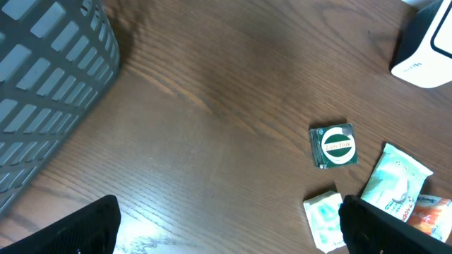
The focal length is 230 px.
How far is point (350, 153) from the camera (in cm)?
34.6
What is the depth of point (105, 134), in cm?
31.9
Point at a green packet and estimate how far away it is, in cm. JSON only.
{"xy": [333, 144], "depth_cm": 34.4}
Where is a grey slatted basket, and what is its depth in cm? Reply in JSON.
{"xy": [60, 48], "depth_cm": 18.2}
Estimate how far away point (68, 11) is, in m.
0.17
